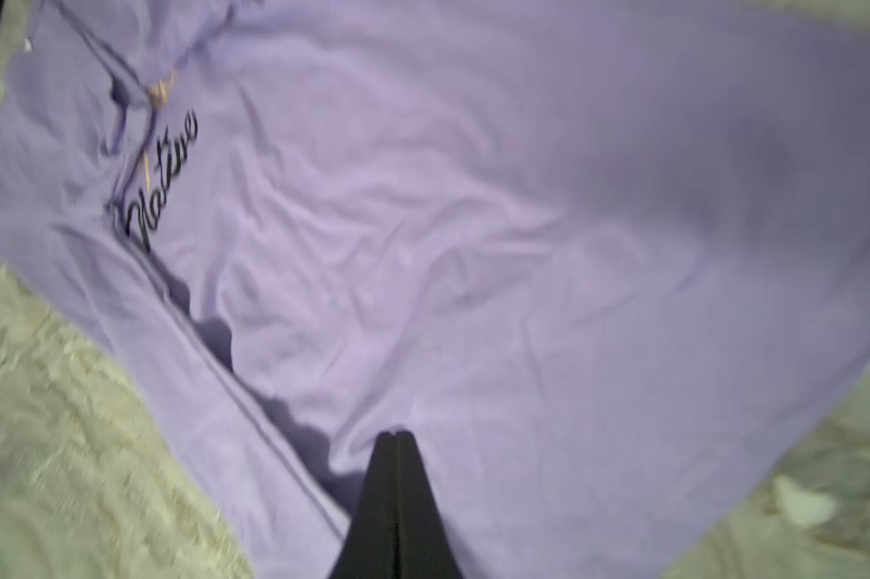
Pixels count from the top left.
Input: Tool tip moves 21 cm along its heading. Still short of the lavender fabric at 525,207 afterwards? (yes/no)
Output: no
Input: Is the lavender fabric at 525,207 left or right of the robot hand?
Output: right
